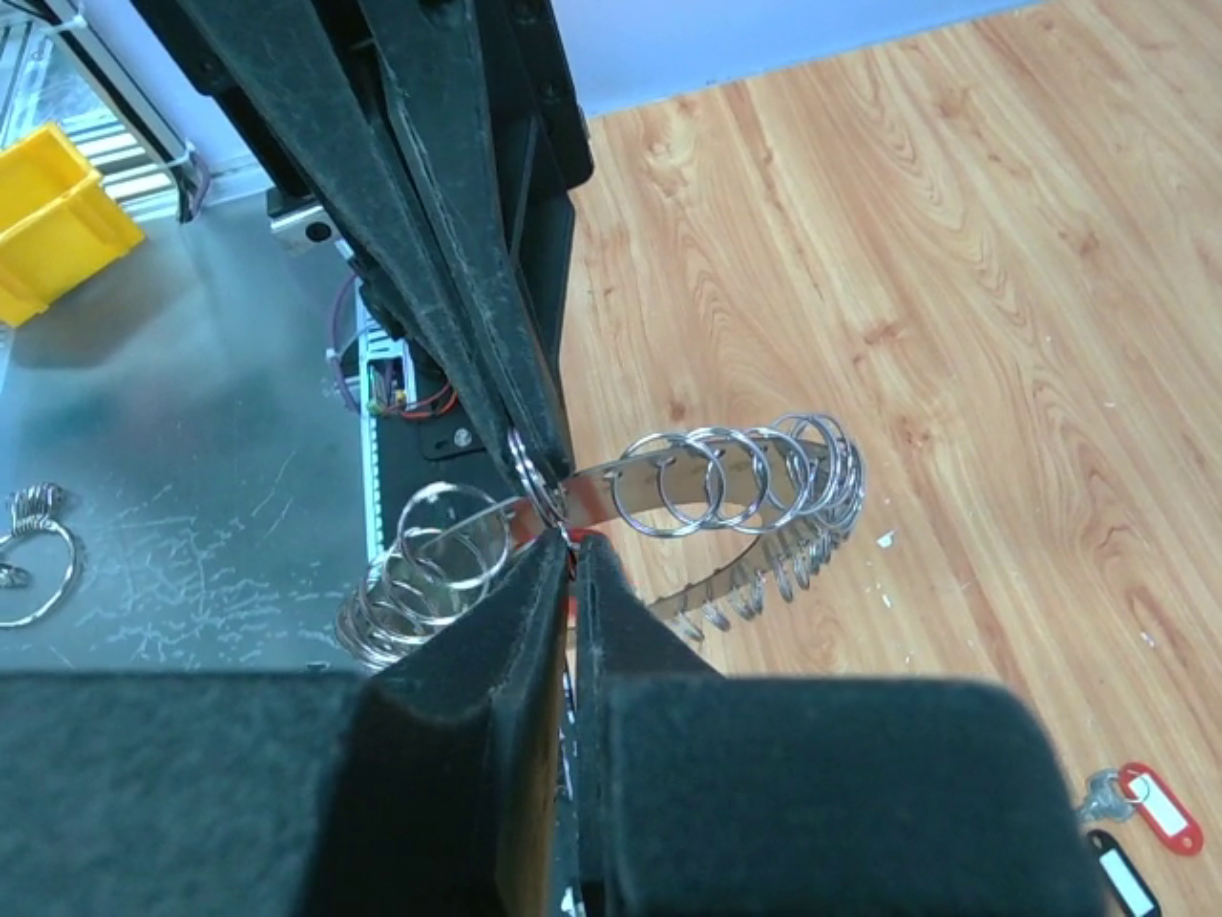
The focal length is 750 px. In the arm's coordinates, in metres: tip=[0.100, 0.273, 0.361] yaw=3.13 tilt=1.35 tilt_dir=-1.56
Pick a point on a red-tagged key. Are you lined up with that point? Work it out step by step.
Red-tagged key: at (1142, 788)
Where the gripper would land, going straight down: (573, 551)
Error right in the image ≈ 0.269 m
Error up in the image ≈ -0.026 m
Image right, in the arm's axes = (cos(yaw), sin(yaw)) = (cos(3.13), sin(3.13)) = (-1.000, 0.012)
Image up, in the arm's axes = (-sin(yaw), cos(yaw)) = (-0.012, -1.000)
Move = error right * image right + error up * image up = 0.269 * (-1.000, 0.012) + (-0.026) * (-0.012, -1.000) = (-0.269, 0.029) m
New position = tip + move = (0.100, 0.273) + (-0.269, 0.029) = (-0.169, 0.302) m
Distance to move = sqrt((-0.269)^2 + 0.029^2) = 0.271 m
Lined up (within 0.02 m)? 0.271 >= 0.02, so no
